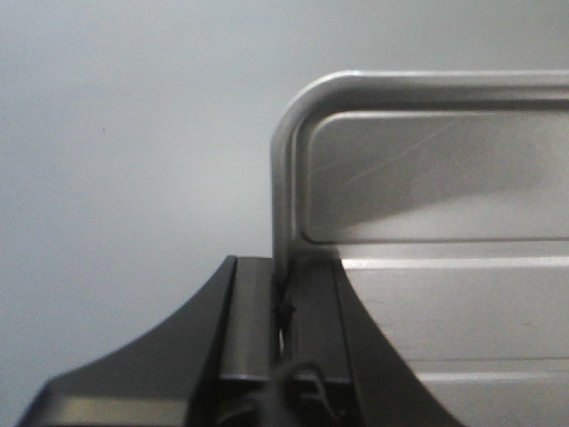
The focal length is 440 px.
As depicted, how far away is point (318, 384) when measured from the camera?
0.235 feet

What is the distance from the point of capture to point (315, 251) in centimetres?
12.0

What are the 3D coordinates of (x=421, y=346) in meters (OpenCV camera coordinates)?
(0.048, 0.049, 0.140)

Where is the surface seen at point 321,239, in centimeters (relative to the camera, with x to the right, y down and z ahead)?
(1.4, 1.3, 12.1)

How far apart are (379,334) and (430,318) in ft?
0.193

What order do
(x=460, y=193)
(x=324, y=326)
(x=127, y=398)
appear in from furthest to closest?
(x=460, y=193), (x=324, y=326), (x=127, y=398)

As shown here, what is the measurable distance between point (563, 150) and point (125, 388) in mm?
117

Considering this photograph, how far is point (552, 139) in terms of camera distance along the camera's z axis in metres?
0.116

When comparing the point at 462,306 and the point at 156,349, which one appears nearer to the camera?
the point at 156,349

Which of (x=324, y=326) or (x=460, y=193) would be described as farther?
(x=460, y=193)

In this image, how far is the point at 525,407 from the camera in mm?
150

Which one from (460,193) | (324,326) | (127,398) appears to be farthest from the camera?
(460,193)

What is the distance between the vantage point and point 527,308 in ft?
0.442

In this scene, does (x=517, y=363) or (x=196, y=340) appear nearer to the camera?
(x=196, y=340)

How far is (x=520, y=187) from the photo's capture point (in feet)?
0.398

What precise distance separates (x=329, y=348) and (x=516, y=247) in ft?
0.257

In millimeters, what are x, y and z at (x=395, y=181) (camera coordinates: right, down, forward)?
(33, -3, 119)

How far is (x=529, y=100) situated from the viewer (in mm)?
112

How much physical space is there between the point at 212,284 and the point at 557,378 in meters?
0.122

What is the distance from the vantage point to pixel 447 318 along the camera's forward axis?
5.28 inches

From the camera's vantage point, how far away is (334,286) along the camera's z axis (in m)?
0.102

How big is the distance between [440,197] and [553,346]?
68mm
